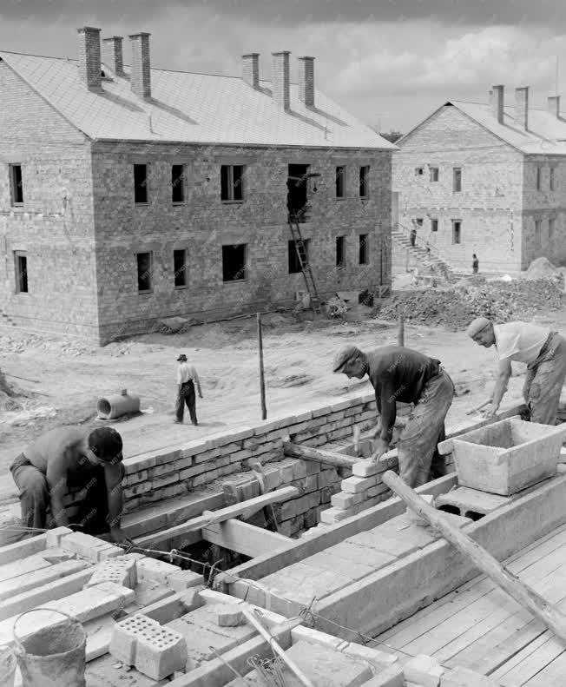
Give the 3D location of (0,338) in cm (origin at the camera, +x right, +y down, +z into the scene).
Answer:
(-900, -17, 2727)

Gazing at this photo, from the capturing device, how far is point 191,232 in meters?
28.2

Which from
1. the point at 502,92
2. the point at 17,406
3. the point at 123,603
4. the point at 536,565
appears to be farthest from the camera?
the point at 502,92

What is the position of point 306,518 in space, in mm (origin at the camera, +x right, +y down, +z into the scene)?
(270, 2050, 10062)

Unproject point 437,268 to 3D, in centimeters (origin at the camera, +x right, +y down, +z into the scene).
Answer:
(755, -366, 4194)

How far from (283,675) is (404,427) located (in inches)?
169

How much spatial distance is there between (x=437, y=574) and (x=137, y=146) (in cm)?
2171

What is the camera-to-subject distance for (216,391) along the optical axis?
2206 centimetres

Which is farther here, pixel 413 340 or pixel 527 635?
pixel 413 340

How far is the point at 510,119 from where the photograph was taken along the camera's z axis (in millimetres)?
48906

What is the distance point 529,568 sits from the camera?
693 cm

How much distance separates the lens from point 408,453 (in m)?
8.69

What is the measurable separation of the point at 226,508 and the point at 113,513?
135 centimetres

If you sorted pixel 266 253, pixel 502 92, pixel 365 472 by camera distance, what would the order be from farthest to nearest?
pixel 502 92 → pixel 266 253 → pixel 365 472

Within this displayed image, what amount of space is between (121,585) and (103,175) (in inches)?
830

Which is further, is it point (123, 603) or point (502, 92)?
point (502, 92)

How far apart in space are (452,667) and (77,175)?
22.2m

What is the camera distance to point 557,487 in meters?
7.70

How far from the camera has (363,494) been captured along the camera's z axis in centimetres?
859

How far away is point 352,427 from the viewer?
10.9 meters

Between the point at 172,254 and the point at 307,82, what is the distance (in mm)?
12230

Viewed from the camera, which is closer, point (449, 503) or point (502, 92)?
point (449, 503)

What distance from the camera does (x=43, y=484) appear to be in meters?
7.16
